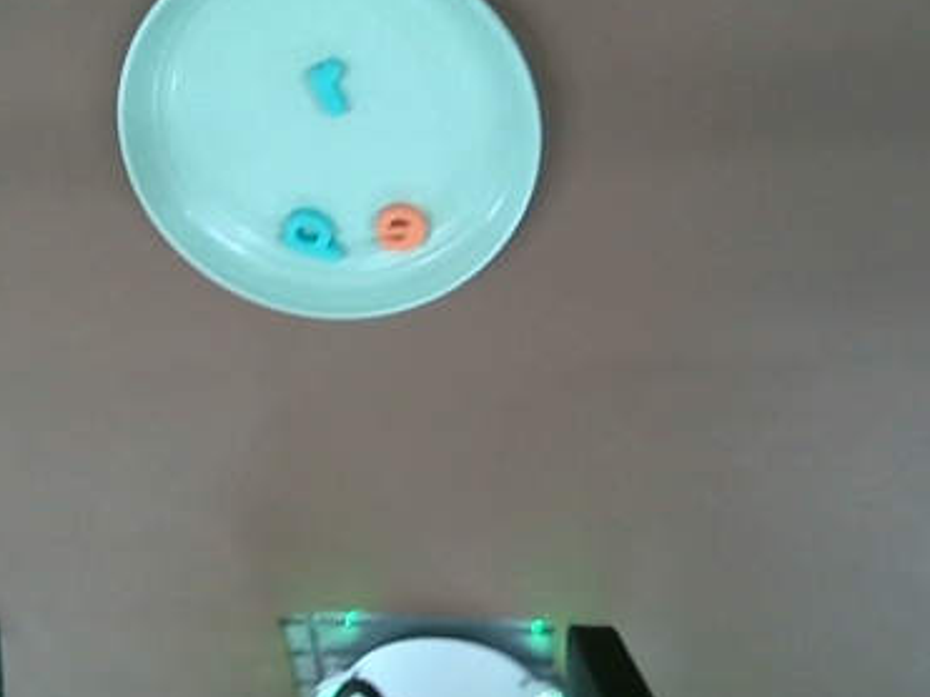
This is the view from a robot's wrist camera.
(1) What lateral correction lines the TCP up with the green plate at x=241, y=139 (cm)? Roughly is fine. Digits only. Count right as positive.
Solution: -4
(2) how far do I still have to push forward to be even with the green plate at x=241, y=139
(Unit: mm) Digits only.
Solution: 331
